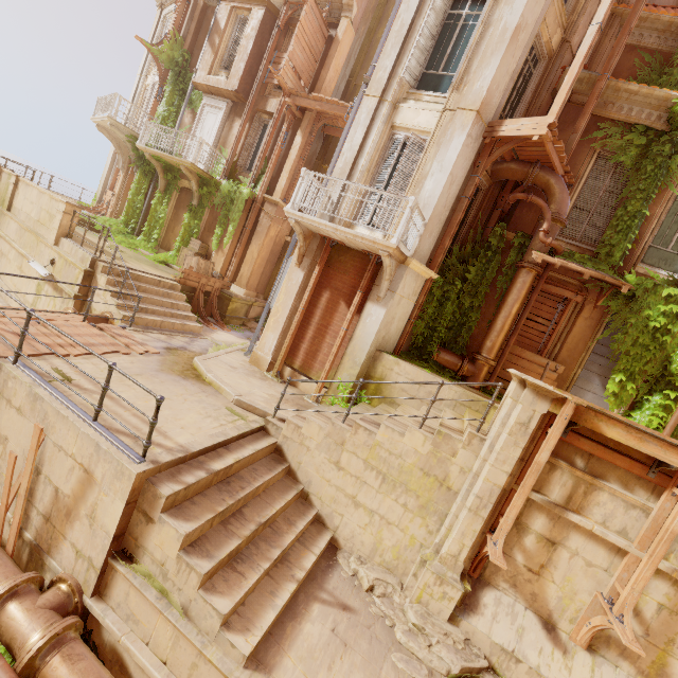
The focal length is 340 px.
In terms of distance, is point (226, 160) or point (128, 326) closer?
point (128, 326)

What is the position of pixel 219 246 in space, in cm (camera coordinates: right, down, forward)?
(-553, -430, 1572)

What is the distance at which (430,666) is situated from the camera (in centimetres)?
512

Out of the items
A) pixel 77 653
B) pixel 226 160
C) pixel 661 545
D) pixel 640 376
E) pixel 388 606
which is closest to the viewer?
pixel 77 653

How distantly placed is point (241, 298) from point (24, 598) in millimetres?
11477

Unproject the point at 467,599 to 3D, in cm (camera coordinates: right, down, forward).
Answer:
(220, 444, 578)

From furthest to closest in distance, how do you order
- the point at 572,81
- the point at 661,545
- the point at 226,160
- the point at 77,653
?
the point at 226,160 > the point at 572,81 > the point at 661,545 > the point at 77,653

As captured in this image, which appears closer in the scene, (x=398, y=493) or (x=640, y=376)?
(x=398, y=493)

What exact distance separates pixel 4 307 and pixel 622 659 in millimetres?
12576

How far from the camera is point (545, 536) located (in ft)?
18.4

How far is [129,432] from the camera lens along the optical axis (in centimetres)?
521

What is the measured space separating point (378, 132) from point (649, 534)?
10.3 metres

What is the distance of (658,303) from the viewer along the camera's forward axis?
902cm

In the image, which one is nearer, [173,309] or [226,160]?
[173,309]

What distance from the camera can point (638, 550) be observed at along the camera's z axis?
5082 millimetres

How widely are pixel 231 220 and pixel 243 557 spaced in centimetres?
1363

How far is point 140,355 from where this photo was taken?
8.08 metres

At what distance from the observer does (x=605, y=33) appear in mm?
11102

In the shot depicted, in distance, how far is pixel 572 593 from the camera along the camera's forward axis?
5465mm

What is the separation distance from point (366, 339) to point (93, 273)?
8660 mm

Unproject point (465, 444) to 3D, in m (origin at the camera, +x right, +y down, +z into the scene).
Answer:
(2.23, 1.85, 5.96)

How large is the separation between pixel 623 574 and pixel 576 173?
9869 mm

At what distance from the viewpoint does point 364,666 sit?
4.74 meters
